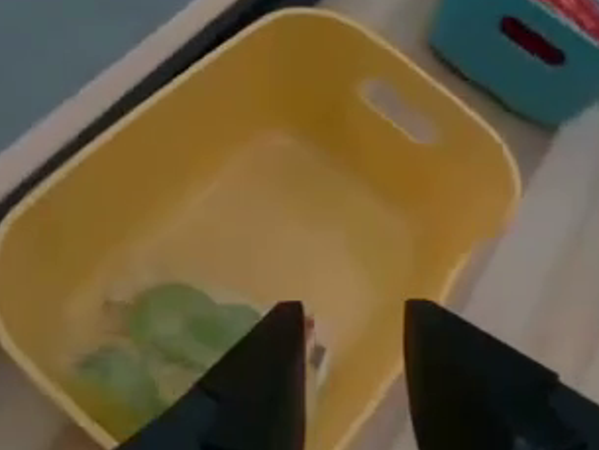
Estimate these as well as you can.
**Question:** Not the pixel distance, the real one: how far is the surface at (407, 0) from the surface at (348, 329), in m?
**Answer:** Just about 0.185 metres.

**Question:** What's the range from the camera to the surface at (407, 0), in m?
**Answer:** Around 0.328 metres.

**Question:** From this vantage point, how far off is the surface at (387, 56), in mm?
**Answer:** Approximately 219 millimetres.

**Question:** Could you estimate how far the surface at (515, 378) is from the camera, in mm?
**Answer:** Around 75 millimetres.

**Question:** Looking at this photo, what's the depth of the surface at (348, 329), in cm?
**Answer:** The surface at (348, 329) sits about 23.3 centimetres away.

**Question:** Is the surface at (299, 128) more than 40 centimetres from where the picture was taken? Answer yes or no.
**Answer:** No.

